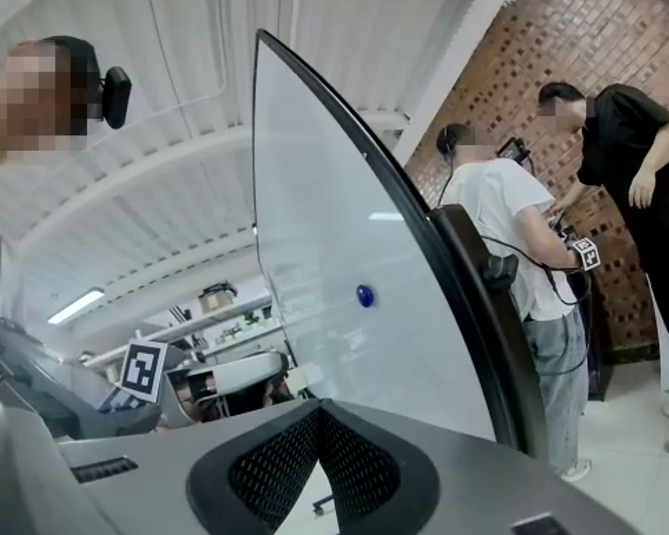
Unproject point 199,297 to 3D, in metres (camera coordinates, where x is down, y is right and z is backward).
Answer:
(0.404, -1.954, -2.652)

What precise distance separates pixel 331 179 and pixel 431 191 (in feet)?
7.80

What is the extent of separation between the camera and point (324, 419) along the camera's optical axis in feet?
0.29

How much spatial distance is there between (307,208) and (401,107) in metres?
2.71

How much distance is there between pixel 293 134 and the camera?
366mm

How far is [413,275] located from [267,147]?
558 millimetres

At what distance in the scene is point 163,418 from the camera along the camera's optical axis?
0.462ft

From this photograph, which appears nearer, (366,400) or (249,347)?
(366,400)

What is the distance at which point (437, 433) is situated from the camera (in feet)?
0.21

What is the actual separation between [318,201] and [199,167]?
7.423 ft

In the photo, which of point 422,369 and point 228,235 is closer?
point 422,369

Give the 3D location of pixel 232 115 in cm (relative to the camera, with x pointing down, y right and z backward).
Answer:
(-142.9, -90.3, -160.4)

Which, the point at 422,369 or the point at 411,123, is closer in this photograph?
the point at 422,369

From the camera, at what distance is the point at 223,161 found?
1961mm

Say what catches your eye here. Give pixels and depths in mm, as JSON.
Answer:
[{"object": "magnet", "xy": [362, 295], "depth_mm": 292}]

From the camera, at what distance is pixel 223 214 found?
2.68 m

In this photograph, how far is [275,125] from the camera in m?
0.44

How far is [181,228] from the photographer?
8.063 ft
